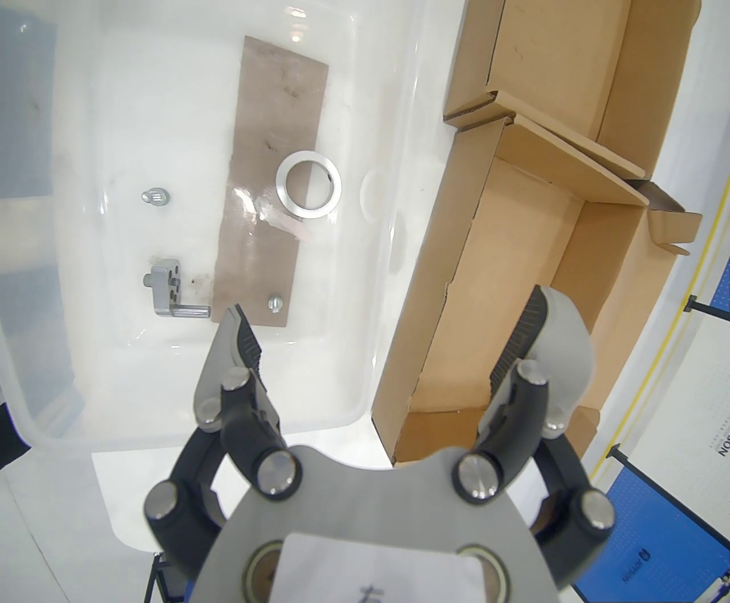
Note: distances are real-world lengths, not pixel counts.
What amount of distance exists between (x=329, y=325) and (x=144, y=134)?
0.206 m

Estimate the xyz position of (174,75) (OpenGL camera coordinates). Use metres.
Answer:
(-0.133, 0.142, -0.167)

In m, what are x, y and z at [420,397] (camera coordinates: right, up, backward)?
(0.059, -0.134, -0.338)

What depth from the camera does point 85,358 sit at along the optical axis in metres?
0.201

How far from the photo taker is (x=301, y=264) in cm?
24.0

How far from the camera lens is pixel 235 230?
0.212m

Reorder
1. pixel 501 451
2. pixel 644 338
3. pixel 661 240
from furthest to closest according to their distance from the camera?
pixel 644 338 > pixel 661 240 > pixel 501 451

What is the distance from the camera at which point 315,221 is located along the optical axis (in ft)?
0.760

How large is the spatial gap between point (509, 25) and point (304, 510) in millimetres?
355

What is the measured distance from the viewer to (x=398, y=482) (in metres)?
0.058

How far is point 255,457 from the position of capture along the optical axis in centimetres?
6.5

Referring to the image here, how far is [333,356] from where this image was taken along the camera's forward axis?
28.2cm

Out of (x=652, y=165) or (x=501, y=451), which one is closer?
(x=501, y=451)

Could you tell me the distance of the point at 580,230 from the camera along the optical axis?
32.9 centimetres

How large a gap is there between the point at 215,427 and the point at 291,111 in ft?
0.695

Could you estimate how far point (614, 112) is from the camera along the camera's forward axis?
0.290m

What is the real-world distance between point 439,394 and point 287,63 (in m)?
0.367

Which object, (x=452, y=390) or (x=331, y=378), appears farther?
(x=452, y=390)

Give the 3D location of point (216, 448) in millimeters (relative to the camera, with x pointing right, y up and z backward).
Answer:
(-49, -49, -81)

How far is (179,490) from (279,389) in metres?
0.216

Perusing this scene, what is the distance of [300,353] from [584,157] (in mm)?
304

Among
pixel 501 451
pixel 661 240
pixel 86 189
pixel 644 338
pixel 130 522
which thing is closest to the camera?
pixel 501 451

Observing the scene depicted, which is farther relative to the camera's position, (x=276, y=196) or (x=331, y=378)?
(x=331, y=378)
